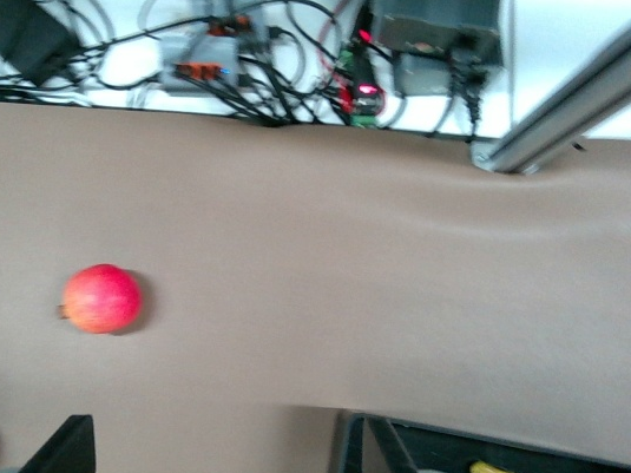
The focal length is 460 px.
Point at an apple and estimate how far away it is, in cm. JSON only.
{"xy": [103, 301], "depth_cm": 46.6}
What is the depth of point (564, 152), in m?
0.558
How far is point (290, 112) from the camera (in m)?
0.570
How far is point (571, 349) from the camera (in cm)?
52.1
